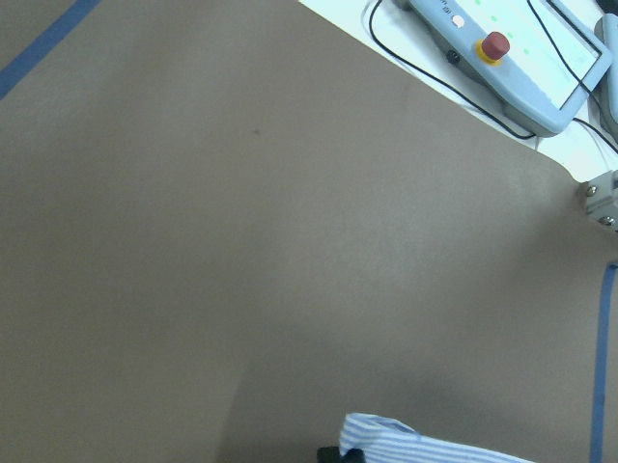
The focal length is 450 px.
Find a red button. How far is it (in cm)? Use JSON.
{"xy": [496, 45], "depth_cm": 48.0}
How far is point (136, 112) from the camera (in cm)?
24.5
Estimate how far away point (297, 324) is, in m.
0.24
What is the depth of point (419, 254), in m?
0.28
